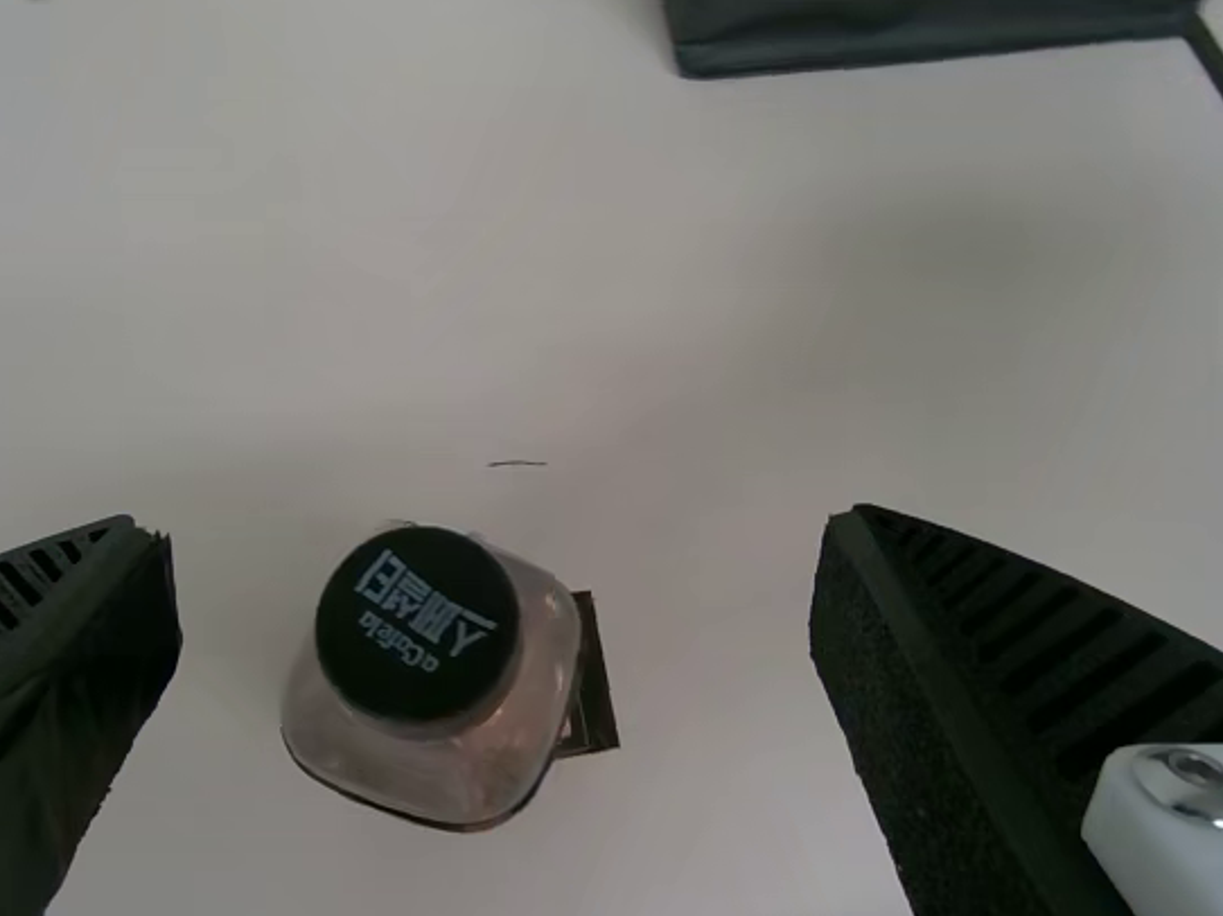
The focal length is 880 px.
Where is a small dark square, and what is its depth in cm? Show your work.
Pixel: (592, 691)
Edge pixels: (587, 592), (587, 754)
Size in the image = 754 − 592 = 162 px
Actual size ≈ 5.9 cm
Distance from the camera = focal length × actual size ÷ size in the image = 880 × 5.9 ÷ 162 = 32.0 cm
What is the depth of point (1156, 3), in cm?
46.3
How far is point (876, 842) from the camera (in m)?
0.308
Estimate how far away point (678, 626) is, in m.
0.334
